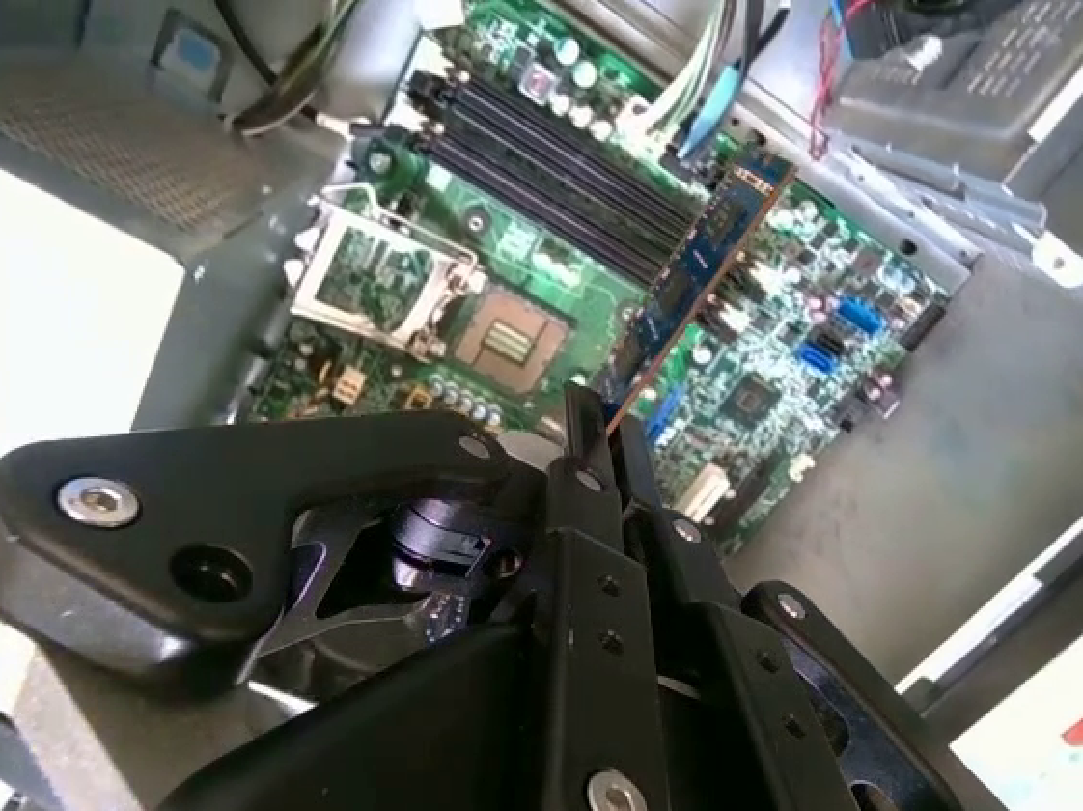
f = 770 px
The processor chip @ (512, 338) has a width of 39 millimetres.
The distance from the camera to the processor chip @ (512, 338) comes out to 335 millimetres.
